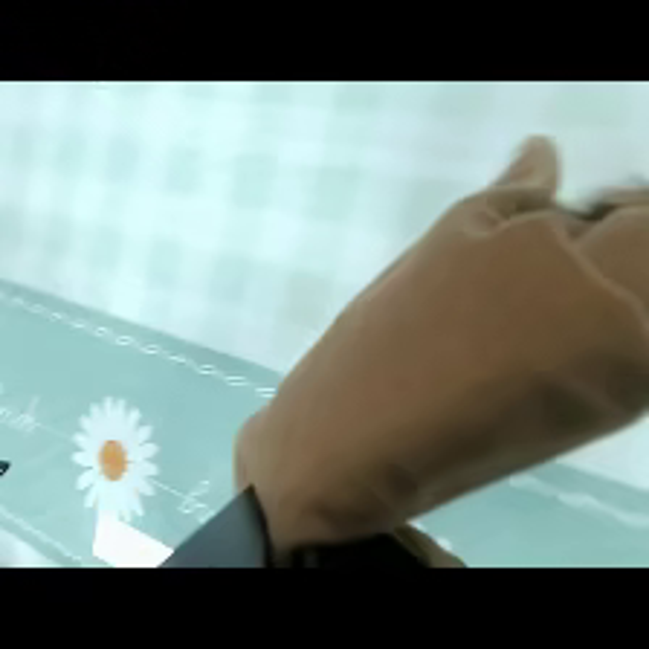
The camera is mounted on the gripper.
The surface at (x=334, y=157) to the surface at (x=491, y=126), how far in m? Just the number.

0.114

State how much farther from the camera the surface at (x=47, y=372) is than the surface at (x=491, y=126). I need it in m. Just the number.

0.277

Which has the lower depth value, the surface at (x=334, y=157) or the surface at (x=36, y=282)?

surface at (x=334, y=157)

I'm wondering how far the surface at (x=36, y=282) is from the surface at (x=181, y=256). I need it in m. Just the number.

0.210

Along the viewing direction, how far away is the surface at (x=334, y=265) in m? Just the number.

0.492

Give me the depth of the surface at (x=65, y=378). I need it in m. Just the number.

0.682

For this image, determine the depth of the surface at (x=181, y=256). I need it in m. Just the number.

0.579

